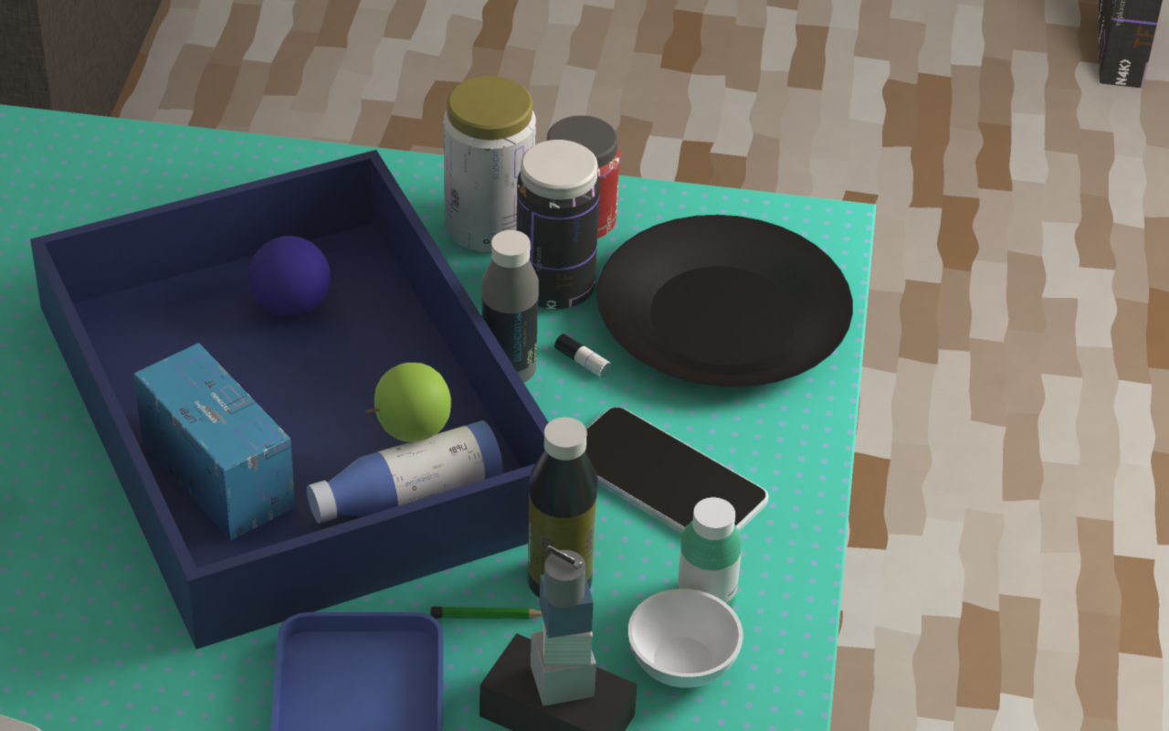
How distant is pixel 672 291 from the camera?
2.151 metres

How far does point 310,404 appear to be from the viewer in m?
2.041

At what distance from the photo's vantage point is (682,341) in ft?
6.912

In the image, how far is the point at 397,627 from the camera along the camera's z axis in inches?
73.62

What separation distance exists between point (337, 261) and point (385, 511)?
1.204 feet

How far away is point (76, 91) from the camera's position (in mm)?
3256

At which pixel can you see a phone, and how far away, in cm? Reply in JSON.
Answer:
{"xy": [664, 471], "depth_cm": 199.2}

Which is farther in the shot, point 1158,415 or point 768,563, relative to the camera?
point 1158,415

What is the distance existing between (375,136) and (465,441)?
1.527 meters

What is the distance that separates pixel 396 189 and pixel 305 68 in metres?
1.440

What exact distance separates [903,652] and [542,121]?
1.005 meters

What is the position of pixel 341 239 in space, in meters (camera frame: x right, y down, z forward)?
(-0.208, -0.107, 2.186)

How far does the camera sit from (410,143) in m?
3.413

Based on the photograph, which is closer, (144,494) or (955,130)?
(144,494)

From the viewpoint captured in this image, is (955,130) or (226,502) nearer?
(226,502)

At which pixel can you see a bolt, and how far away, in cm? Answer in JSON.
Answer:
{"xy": [565, 557], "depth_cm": 170.9}

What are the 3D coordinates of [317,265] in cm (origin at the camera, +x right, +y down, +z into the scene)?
(-21.8, -8.1, 208.0)

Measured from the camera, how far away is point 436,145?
3411mm

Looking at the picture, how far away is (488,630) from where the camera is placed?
1880 mm
